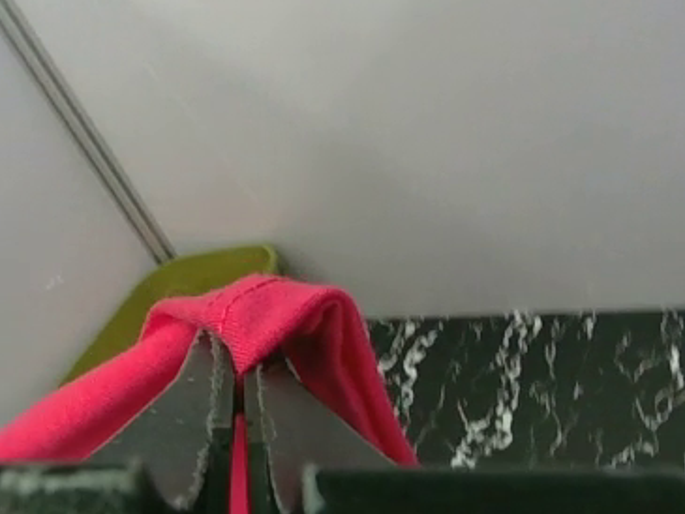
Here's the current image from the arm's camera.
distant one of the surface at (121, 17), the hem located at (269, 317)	the surface at (121, 17)
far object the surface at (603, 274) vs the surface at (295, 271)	the surface at (295, 271)
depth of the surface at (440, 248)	97.2 cm
